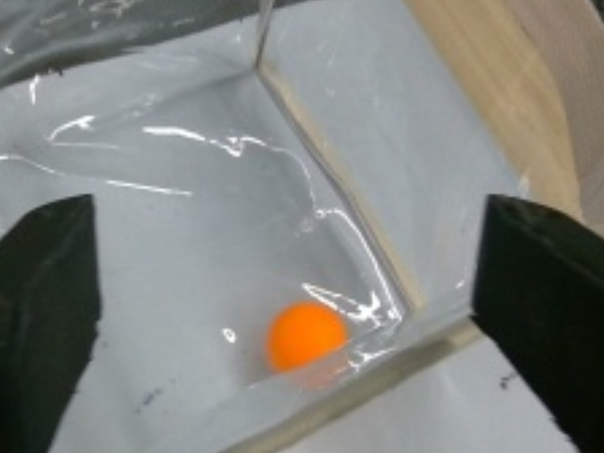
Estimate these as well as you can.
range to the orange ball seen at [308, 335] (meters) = 0.307
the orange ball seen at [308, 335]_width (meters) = 0.041
